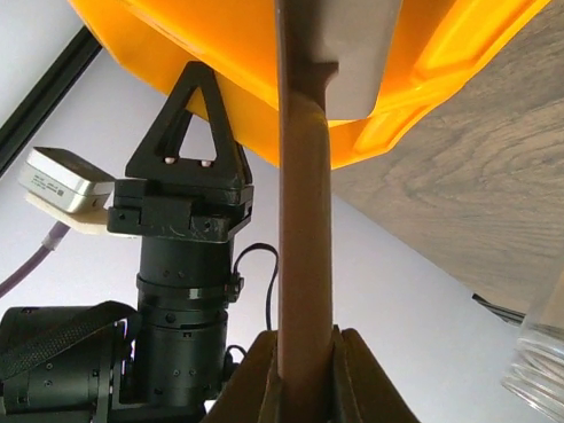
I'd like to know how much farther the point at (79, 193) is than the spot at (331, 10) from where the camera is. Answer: 7.0 inches
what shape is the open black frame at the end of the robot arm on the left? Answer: a triangle
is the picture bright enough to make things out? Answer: yes, it's well lit
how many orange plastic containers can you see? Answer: just one
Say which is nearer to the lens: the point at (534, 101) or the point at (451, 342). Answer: the point at (534, 101)
